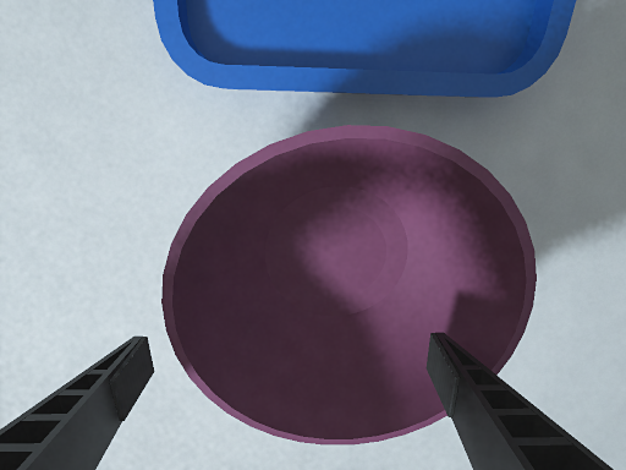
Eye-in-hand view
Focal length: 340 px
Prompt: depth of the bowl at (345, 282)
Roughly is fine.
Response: Its depth is about 0.15 m.

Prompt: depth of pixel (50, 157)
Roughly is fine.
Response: Its depth is about 0.13 m.

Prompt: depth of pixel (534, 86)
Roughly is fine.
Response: Its depth is about 0.12 m.

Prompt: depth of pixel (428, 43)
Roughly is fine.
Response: Its depth is about 0.11 m.

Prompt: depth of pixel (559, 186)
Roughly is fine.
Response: Its depth is about 0.14 m.

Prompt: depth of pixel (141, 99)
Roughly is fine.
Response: Its depth is about 0.12 m.

